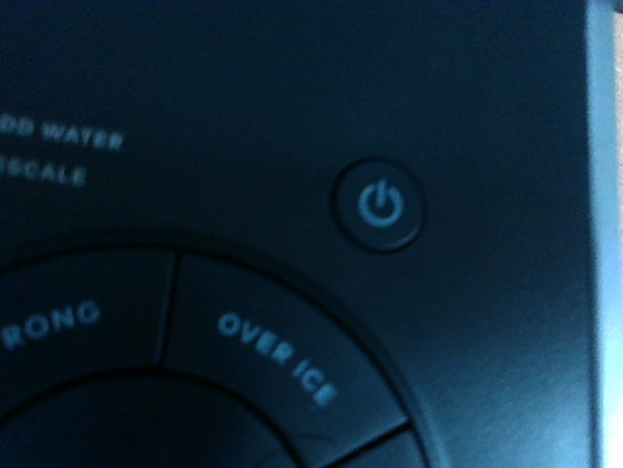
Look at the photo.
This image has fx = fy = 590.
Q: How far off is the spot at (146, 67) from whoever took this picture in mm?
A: 70
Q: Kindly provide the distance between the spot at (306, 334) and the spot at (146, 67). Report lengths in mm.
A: 36
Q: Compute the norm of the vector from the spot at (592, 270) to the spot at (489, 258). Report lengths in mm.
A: 16
